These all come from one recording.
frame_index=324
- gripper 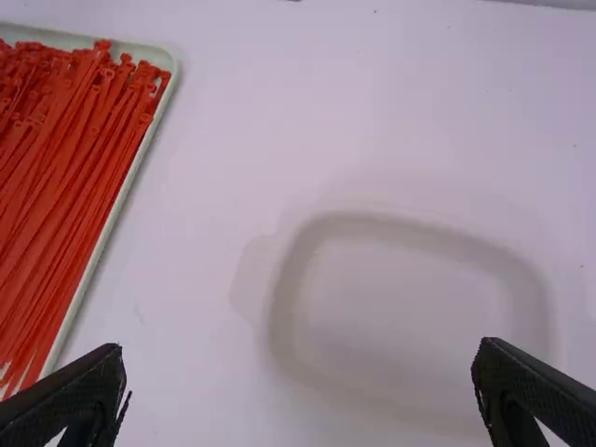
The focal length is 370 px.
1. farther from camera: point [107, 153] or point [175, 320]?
point [107, 153]
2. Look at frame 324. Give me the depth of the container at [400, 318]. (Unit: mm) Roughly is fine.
272 mm
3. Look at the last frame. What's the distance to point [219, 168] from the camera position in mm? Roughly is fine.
329 mm
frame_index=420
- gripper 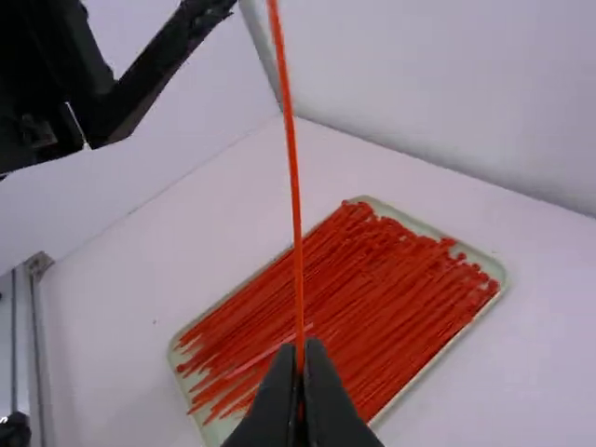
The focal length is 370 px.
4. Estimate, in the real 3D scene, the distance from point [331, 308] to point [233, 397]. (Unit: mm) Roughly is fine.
153 mm
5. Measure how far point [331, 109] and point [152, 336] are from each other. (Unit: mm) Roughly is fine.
563 mm
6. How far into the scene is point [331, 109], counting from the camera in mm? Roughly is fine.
785 mm
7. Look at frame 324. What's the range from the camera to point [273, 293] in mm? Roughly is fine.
288 mm
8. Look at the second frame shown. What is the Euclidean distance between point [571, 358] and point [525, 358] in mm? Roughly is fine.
37 mm
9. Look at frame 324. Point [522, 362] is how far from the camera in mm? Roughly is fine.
76 mm
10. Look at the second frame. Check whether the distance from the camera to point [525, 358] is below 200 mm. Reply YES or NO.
NO
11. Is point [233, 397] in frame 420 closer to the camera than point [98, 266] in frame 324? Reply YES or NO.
NO
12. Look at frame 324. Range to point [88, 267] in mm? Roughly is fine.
296 mm
